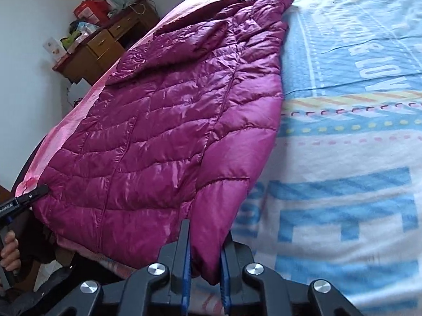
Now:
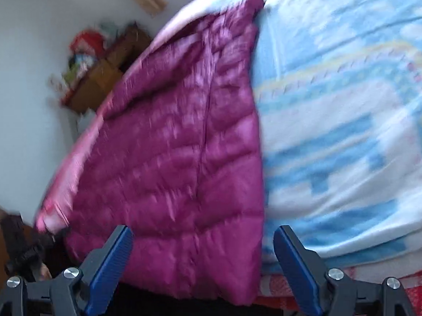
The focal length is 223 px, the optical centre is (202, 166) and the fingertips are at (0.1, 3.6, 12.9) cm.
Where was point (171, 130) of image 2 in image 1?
[188, 105]
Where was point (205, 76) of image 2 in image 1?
[230, 59]
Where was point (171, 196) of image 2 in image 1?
[179, 167]
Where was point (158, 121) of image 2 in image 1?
[172, 94]
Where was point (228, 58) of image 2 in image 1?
[256, 47]
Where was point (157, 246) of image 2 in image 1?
[154, 218]
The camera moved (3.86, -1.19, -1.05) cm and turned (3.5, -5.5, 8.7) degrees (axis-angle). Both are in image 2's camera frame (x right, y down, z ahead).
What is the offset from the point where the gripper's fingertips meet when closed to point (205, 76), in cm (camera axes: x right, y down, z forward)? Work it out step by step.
Same point in image 1: (230, 59)
Lens distortion: large, but it has little effect on this depth
Corrected for the turn = (230, 59) rotated by (-3.5, 5.5, -8.7) degrees = (236, 69)
Shift in x = 236 - 205 = 31 px
Pixels from centre = 236 - 202 = 34 px
Depth = (focal length * move right - pixels from centre * move ahead) / shift = (223 * 3.86 - 34 * (-1.05)) / 31 = (860.78 - (-35.7)) / 31 = 896.48 / 31 = 28.9 cm
Right of the camera ~ 0.5 cm
Down from the camera ~ -12.5 cm
From the fingertips = (right, down, depth) - fingertips = (0.5, -12.5, 28.9) - (0.1, 3.6, 12.9) = (0.4, -16.1, 16.0) cm
Between the fingers? no
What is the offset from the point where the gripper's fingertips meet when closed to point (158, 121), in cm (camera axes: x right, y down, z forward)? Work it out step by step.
Same point in image 1: (172, 94)
Lens distortion: small
Corrected for the turn = (172, 94) rotated by (-3.5, 5.5, -8.7) degrees = (185, 113)
Shift in x = 185 - 158 = 27 px
Pixels from centre = 185 - 202 = -17 px
Depth = (focal length * move right - pixels from centre * move ahead) / shift = (223 * 3.86 - (-17) * (-1.05)) / 27 = (860.78 - 17.85) / 27 = 842.93 / 27 = 31.2 cm
Right of the camera ~ -6.3 cm
Down from the camera ~ -6.5 cm
From the fingertips = (right, down, depth) - fingertips = (-6.3, -6.5, 31.2) - (0.1, 3.6, 12.9) = (-6.4, -10.1, 18.3) cm
Between the fingers? no
